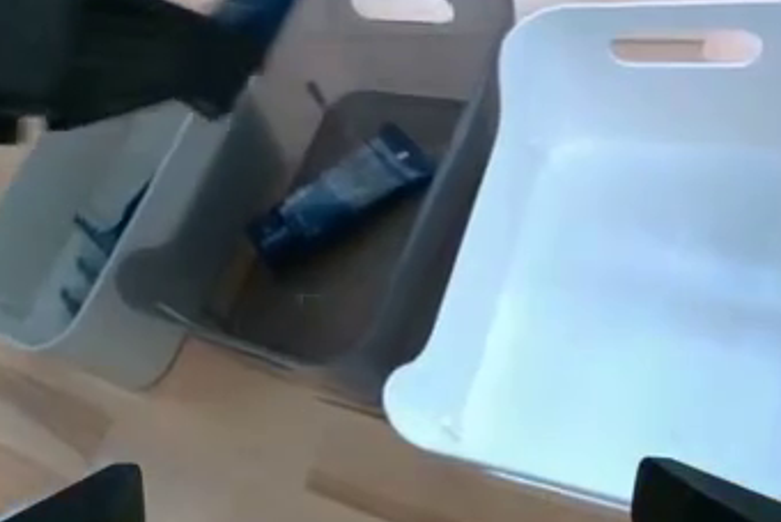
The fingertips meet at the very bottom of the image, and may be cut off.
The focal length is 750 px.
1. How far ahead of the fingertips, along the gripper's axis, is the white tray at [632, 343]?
21.7 cm
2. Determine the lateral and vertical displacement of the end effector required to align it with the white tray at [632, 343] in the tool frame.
Right 11.9 cm, down 4.7 cm
